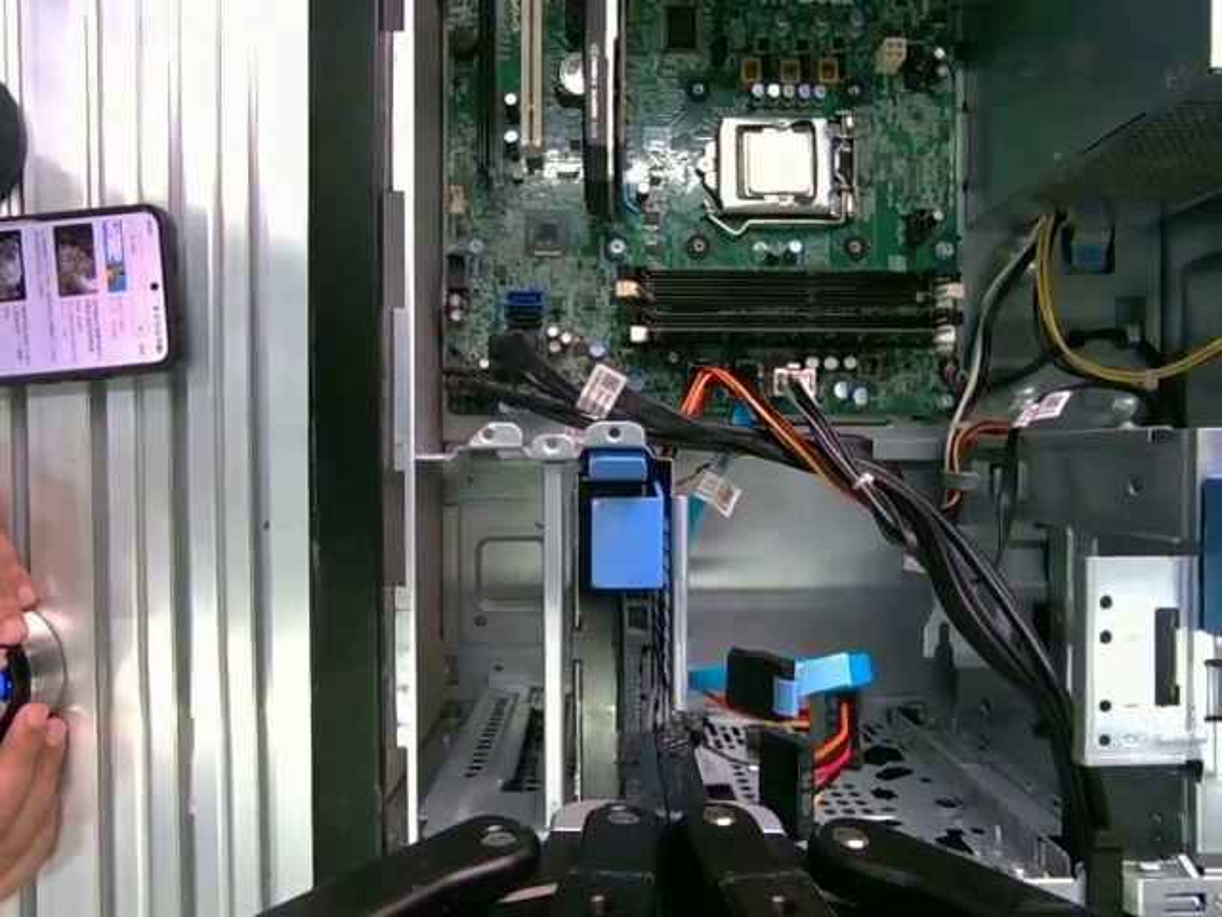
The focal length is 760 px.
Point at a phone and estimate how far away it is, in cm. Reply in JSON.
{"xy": [86, 276], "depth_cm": 35.7}
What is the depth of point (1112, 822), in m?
0.24
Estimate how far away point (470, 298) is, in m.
0.35
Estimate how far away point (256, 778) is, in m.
0.37
